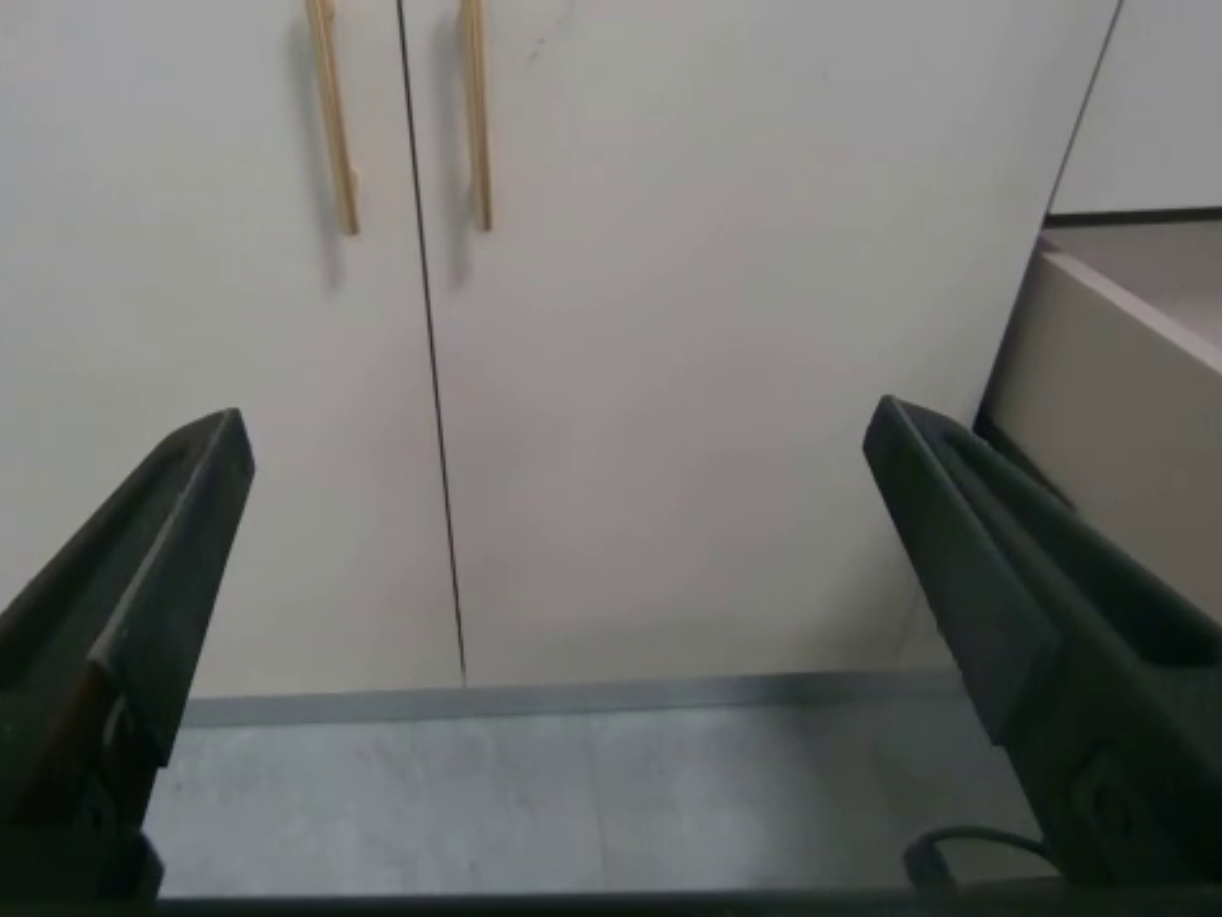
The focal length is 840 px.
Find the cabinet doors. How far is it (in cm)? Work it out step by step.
Position in the image: (709, 306)
Opposite edges: (436, 341), (996, 341)
Apparent size = 996 - 436 = 560 px
Physical size: about 35.1 cm
Distance = focal length * physical size / apparent size = 840 * 35.1 / 560 = 52.6 cm
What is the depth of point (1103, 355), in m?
0.458
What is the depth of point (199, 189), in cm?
44.8
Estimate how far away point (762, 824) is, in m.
0.696
